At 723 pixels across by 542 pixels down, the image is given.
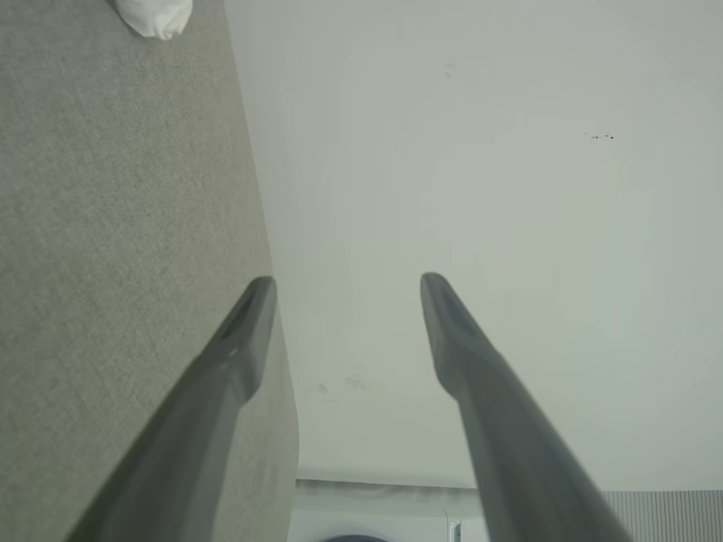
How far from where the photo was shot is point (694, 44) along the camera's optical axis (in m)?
0.489

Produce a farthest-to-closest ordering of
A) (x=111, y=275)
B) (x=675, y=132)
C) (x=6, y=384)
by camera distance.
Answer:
(x=675, y=132) > (x=111, y=275) > (x=6, y=384)

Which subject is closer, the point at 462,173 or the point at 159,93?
the point at 159,93

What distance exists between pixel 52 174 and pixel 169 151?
85 millimetres

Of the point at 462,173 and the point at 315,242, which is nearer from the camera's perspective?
the point at 462,173

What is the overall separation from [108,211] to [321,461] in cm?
117.6

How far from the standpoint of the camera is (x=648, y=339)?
826 millimetres

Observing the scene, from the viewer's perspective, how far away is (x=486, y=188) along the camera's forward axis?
62.8cm

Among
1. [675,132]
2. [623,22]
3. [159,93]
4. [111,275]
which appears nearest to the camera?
[111,275]

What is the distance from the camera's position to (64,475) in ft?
0.514

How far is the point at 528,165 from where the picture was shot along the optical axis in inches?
23.75

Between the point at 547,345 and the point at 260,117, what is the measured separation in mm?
771

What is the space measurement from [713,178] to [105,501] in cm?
87.1

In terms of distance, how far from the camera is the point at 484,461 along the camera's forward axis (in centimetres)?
6.6

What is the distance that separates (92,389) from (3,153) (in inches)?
4.18

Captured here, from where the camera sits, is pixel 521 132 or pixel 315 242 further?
pixel 315 242

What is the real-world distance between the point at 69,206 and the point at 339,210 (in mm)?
520

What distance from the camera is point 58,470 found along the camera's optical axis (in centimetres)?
15.3

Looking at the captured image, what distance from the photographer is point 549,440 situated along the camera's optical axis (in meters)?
0.061

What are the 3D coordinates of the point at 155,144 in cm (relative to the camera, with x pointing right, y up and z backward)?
(-11.7, 7.2, -20.5)

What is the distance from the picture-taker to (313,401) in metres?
0.991

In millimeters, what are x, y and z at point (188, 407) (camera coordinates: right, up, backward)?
(-31, -24, -66)

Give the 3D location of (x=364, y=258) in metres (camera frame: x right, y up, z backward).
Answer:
(0.006, 0.025, -0.717)
